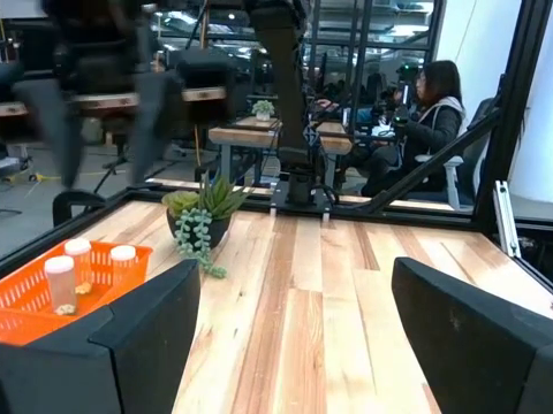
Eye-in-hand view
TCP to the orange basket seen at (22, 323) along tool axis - 174mm.
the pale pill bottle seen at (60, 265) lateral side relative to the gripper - Left.
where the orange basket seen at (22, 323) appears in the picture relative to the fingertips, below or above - Below.
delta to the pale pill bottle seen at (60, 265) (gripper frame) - Left: 224mm / down: 128mm / forward: 244mm.
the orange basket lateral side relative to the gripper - Left.
